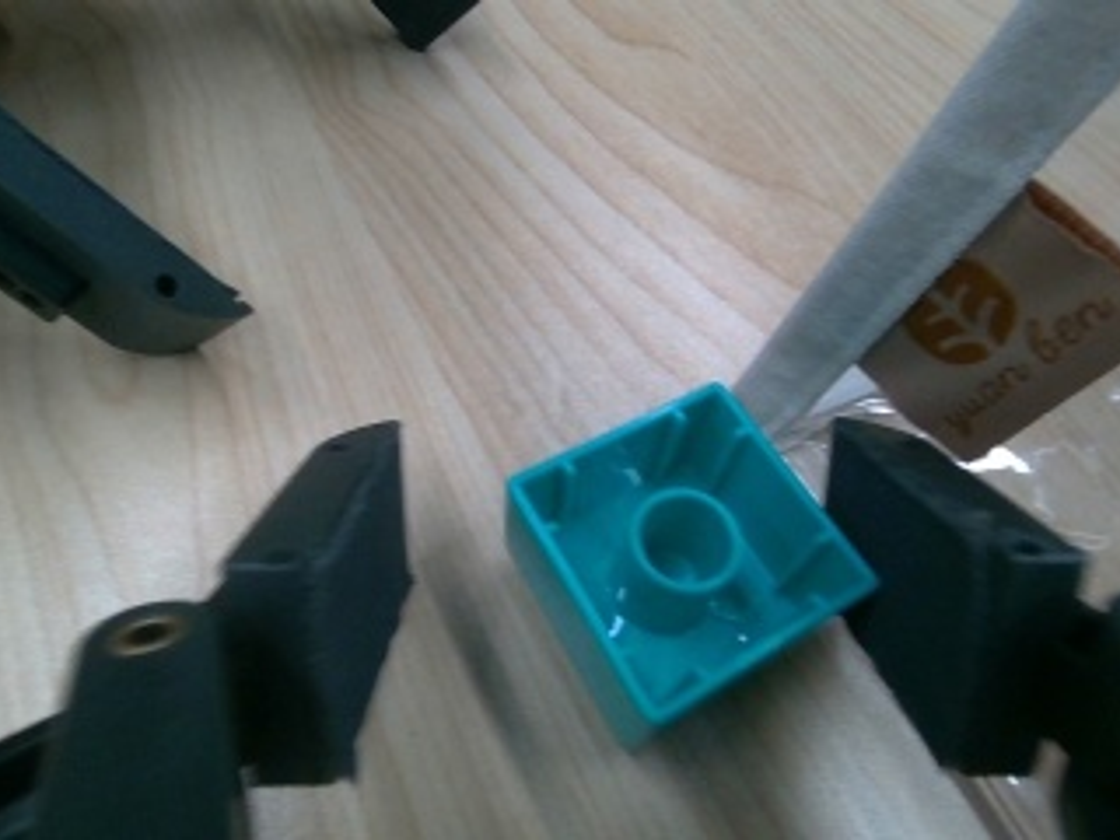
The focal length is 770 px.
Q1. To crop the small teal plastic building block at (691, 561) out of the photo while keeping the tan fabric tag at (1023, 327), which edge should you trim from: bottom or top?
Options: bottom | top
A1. bottom

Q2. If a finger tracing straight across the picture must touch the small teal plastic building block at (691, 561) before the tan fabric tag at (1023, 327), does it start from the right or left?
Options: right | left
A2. left

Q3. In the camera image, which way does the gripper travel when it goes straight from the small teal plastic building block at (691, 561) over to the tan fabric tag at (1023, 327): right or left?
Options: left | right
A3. right

